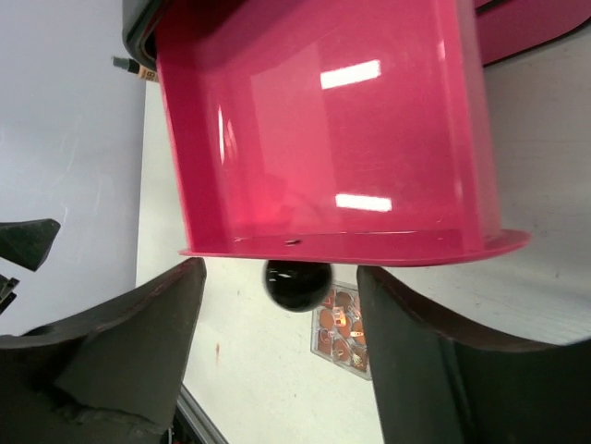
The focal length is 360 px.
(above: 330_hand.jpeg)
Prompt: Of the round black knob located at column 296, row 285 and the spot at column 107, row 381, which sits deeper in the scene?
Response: the round black knob located at column 296, row 285

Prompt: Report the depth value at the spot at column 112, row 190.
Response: around 78.6 cm

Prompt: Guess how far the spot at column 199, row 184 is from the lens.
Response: around 22.0 cm

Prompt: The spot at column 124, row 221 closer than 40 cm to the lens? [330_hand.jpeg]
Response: no

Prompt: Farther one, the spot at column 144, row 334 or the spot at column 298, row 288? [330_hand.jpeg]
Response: the spot at column 298, row 288

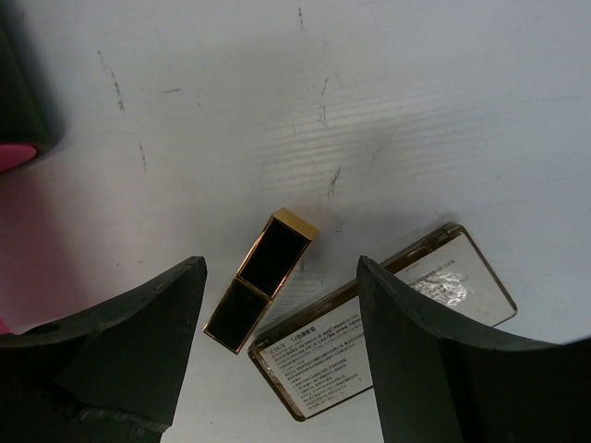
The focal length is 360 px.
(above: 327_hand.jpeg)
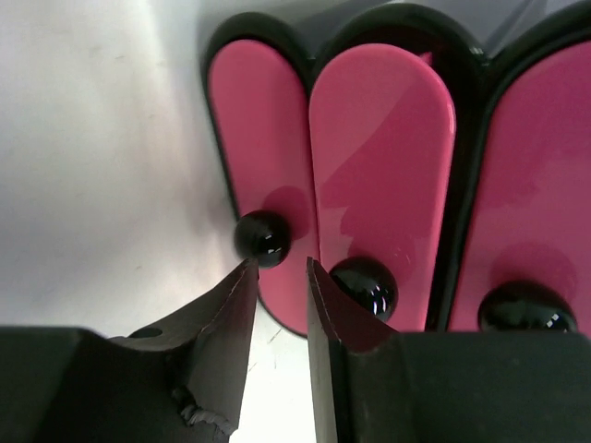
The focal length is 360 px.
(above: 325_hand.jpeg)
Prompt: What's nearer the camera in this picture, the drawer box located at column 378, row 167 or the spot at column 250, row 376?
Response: the drawer box located at column 378, row 167

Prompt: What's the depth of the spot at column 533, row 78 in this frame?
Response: around 9.7 cm

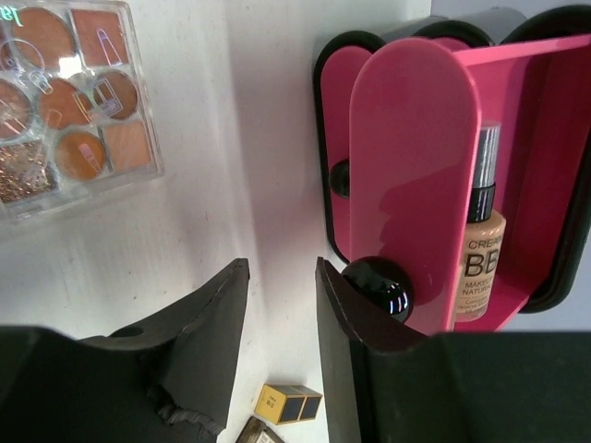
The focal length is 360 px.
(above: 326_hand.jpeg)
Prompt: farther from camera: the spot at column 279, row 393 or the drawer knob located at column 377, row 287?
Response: the spot at column 279, row 393

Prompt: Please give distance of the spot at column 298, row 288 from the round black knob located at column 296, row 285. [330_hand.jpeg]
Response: around 0.2 cm

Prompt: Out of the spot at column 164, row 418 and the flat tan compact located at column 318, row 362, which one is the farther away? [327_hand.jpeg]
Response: the flat tan compact located at column 318, row 362

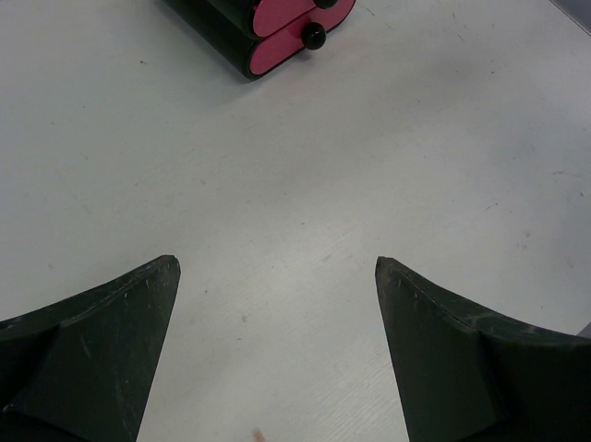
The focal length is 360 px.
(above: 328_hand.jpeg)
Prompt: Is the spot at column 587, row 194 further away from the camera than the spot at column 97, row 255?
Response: yes

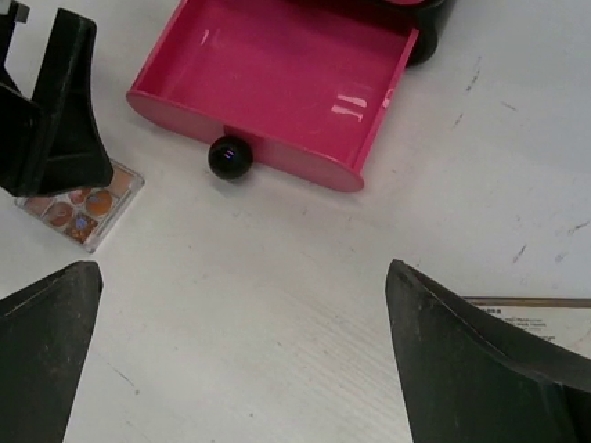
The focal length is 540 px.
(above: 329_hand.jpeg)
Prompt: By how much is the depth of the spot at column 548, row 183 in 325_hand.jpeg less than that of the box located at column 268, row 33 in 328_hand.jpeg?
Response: 26.6 cm

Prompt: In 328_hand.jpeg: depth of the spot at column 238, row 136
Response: around 41.4 cm

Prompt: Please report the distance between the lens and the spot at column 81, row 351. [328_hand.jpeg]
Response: around 8.2 cm

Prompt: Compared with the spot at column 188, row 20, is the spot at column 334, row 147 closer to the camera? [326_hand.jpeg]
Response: no

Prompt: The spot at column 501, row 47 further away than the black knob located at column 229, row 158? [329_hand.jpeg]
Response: yes

